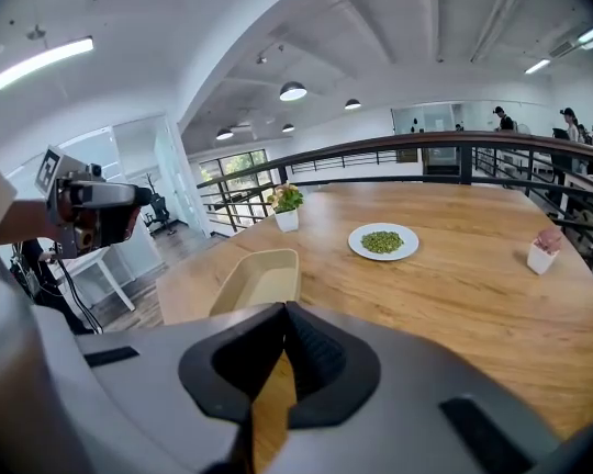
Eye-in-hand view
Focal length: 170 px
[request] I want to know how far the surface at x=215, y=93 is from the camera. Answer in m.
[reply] Its depth is about 3.186m.
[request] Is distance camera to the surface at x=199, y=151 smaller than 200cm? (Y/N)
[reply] N
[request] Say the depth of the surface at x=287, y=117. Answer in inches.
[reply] Roughly 214.4in from the viewpoint.
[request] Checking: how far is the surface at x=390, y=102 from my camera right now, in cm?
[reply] About 391.3cm from the camera.
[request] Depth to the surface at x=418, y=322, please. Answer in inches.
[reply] I'd estimate 7.5in.
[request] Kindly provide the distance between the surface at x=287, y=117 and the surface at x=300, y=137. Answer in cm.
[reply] approx 100.7cm
